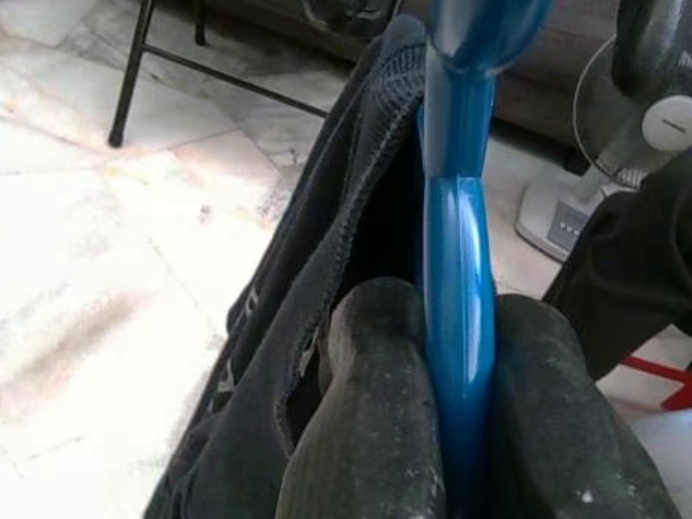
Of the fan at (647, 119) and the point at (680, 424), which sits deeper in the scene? The fan at (647, 119)
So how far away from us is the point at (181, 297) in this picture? Approximately 39.9 inches
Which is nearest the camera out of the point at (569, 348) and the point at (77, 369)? The point at (569, 348)
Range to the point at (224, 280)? Approximately 41.8 inches
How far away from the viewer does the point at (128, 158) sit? Approximately 46.2 inches
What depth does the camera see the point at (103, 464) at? Approximately 32.1 inches
